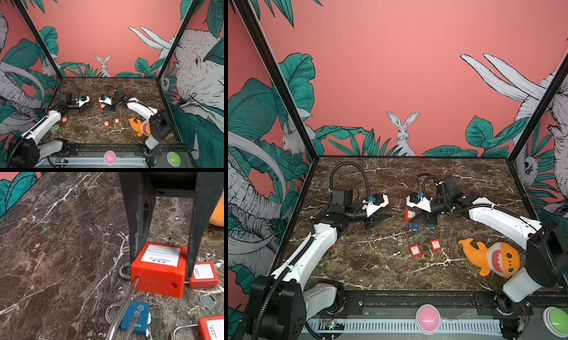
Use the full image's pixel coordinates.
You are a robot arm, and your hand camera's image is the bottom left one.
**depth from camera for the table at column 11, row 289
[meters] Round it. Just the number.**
0.37

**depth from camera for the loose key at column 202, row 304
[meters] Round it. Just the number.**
0.31

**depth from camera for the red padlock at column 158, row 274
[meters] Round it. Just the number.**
0.13

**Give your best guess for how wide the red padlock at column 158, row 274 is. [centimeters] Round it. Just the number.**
4

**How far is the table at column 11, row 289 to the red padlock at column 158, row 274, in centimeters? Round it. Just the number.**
35

